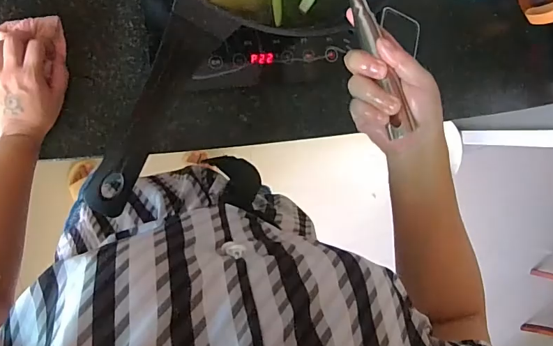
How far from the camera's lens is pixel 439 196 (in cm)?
37.8

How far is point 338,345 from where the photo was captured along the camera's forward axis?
0.218 metres

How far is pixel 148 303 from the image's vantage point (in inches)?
8.47

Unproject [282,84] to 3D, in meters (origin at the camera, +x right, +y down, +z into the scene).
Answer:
(0.009, -0.120, 0.577)

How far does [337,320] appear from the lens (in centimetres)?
23.4

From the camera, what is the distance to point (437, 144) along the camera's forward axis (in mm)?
376

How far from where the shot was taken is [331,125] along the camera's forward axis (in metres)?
0.597

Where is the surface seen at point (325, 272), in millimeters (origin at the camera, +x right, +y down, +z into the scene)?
(31, 63, 267)

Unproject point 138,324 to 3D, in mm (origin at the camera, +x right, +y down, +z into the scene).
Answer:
(-69, 81, 205)

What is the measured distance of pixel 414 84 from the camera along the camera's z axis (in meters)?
0.358

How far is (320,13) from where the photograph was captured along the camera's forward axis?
18.41 inches

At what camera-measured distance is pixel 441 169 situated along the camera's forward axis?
0.381 metres
